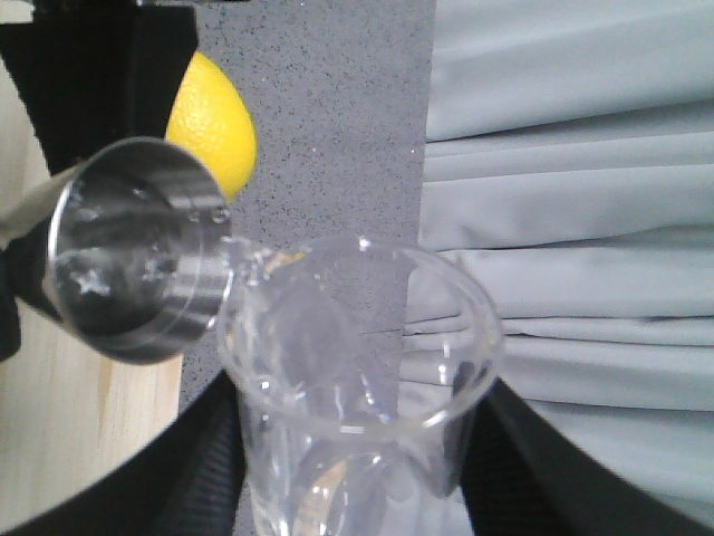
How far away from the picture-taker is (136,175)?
0.113 meters

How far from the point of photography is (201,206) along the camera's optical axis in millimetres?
127

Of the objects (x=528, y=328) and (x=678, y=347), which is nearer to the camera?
(x=678, y=347)

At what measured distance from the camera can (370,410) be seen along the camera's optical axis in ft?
0.411

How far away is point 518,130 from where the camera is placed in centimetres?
57.2

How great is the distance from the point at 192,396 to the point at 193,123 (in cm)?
18.4

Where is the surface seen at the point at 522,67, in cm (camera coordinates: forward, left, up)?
(55.4, -16.2, 19.0)

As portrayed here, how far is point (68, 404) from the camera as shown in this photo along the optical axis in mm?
264

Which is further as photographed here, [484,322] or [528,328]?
[528,328]

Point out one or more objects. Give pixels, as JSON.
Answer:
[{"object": "clear glass beaker", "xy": [357, 370]}]

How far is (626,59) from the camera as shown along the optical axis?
0.499 m

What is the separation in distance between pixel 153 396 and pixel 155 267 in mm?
199

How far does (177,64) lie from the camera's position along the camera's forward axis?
0.421 ft

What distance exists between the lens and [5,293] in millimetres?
106

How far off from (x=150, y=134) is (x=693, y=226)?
0.482 metres

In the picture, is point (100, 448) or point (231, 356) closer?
point (231, 356)

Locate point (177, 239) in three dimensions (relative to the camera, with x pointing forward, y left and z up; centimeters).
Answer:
(13.0, 4.4, 0.4)

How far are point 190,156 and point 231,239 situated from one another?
2.3 cm
